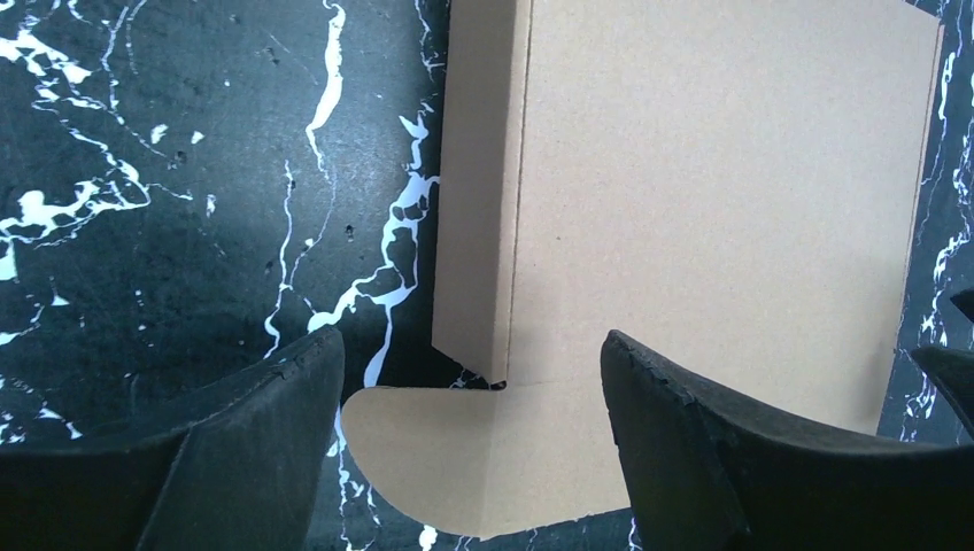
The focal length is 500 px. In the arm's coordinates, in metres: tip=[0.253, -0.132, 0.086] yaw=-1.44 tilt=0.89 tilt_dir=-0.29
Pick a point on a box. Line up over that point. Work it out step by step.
Box: pixel (685, 138)
Going straight down, the gripper lands at: (397, 307)
Error right in the picture: about 0.096 m
Error up in the picture: about 0.069 m
Picture right, in the arm's axes = (cos(yaw), sin(yaw)) = (cos(-1.44), sin(-1.44)) = (0.130, -0.991)
Picture up, in the arm's axes = (-sin(yaw), cos(yaw)) = (0.991, 0.130)
Move = error right * picture right + error up * picture up = 0.096 * (0.130, -0.991) + 0.069 * (0.991, 0.130) = (0.081, -0.086) m
Goal = tip + move = (0.253, -0.132) + (0.081, -0.086) = (0.334, -0.218) m
Length of the move = sqrt(0.081^2 + (-0.086)^2) = 0.118 m
Lined up before moving (within 0.02 m)? 0.118 >= 0.02, so no
